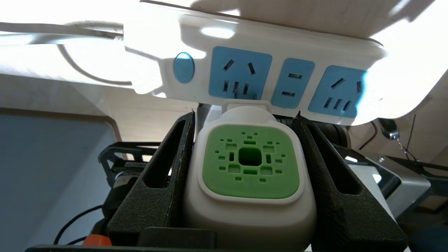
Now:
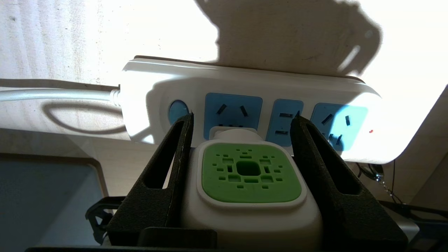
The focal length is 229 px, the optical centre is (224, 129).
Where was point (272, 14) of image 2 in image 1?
out of view
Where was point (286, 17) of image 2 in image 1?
out of view
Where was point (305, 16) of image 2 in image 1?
out of view
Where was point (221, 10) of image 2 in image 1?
out of view
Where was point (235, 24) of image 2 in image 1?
out of view
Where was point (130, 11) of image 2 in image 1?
out of view
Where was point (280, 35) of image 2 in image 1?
out of view
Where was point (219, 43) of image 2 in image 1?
out of view
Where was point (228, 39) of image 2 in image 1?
out of view
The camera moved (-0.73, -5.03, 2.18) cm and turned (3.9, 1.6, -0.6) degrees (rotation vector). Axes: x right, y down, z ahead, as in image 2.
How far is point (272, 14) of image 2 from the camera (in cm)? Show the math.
Same point in image 1: out of view, so can't triangulate
Depth ≈ 14.7 cm
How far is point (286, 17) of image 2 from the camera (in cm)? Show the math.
Same point in image 1: out of view, so can't triangulate
Depth ≈ 14.8 cm
